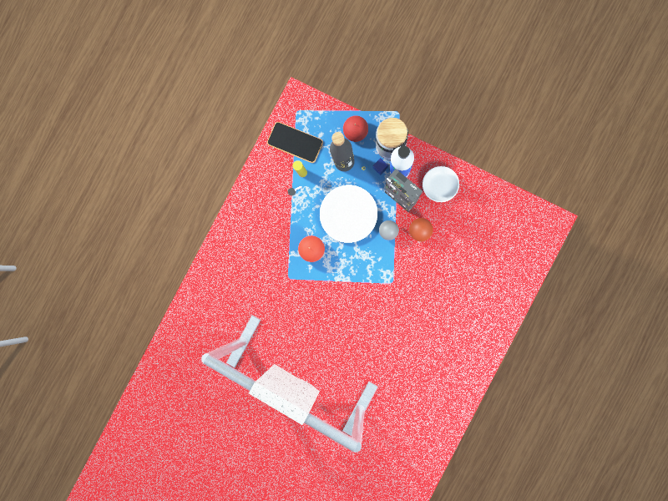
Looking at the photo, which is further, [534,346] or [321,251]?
[534,346]

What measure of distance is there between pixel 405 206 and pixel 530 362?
4.236 feet

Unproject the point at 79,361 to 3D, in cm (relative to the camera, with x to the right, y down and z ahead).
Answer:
(-130.7, 57.3, 233.1)

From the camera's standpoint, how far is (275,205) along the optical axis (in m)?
1.36

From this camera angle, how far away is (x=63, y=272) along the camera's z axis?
7.768 ft

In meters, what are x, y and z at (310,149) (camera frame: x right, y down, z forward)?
(-0.071, -0.302, 1.350)

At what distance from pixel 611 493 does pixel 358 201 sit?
6.141ft

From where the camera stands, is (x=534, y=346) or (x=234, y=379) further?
(x=534, y=346)

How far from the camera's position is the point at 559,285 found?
7.002 feet

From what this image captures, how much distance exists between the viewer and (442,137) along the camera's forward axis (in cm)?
222.6

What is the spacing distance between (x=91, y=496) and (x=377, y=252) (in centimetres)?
112.3

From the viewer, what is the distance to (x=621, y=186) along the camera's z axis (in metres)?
2.13

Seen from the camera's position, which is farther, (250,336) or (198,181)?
(198,181)

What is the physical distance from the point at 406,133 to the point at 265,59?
1.42 meters

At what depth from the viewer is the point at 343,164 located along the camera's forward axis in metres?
1.25

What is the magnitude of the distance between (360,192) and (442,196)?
23.8cm

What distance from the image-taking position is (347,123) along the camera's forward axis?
4.228 ft

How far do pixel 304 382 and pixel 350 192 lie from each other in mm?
548

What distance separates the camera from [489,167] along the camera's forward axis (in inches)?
86.46

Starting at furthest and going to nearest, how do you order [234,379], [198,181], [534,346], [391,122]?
[198,181], [534,346], [391,122], [234,379]

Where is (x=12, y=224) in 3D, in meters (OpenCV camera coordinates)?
(-1.711, -0.140, 2.410)

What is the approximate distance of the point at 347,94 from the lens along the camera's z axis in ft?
7.49

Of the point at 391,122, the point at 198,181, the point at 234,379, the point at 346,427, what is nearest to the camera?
the point at 234,379
